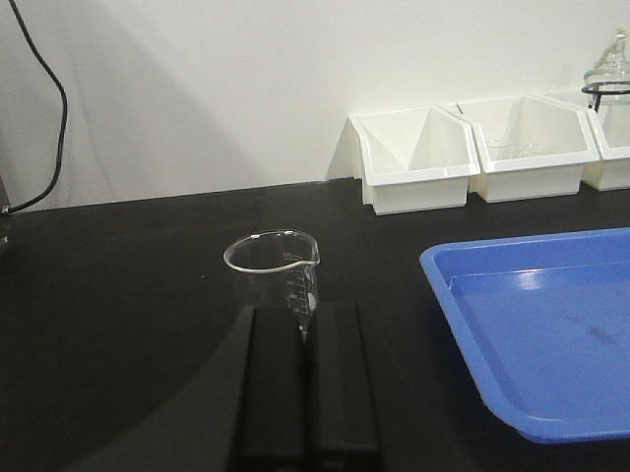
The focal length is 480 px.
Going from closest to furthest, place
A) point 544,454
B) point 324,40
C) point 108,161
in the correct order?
point 544,454
point 324,40
point 108,161

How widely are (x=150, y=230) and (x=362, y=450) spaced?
72.5cm

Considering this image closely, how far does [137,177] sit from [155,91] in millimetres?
162

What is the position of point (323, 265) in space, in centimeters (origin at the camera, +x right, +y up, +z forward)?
(2.9, -5.5, 57.5)

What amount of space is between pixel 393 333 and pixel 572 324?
0.489 feet

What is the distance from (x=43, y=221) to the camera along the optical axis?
33.76 inches

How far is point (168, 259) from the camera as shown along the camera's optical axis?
646mm

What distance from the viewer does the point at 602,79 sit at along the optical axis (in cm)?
70.5

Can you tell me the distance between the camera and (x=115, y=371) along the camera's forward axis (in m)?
0.435

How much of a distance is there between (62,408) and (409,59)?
0.710m

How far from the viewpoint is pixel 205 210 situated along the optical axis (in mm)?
811

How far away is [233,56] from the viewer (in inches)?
32.38

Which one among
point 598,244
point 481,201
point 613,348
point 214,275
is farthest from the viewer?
point 481,201

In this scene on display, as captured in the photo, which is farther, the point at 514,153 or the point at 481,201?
the point at 514,153

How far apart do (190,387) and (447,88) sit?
0.846m

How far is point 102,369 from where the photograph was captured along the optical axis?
0.440 m

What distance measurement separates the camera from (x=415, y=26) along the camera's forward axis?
31.60 inches

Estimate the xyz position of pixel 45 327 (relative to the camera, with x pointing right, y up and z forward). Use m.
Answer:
(-0.266, -0.113, 0.518)

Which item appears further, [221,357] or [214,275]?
[214,275]

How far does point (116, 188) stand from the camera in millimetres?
907

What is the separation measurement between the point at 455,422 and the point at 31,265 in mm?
595

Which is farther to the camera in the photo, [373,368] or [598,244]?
[598,244]

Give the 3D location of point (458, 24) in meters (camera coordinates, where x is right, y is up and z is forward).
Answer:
(0.264, 0.326, 0.802)
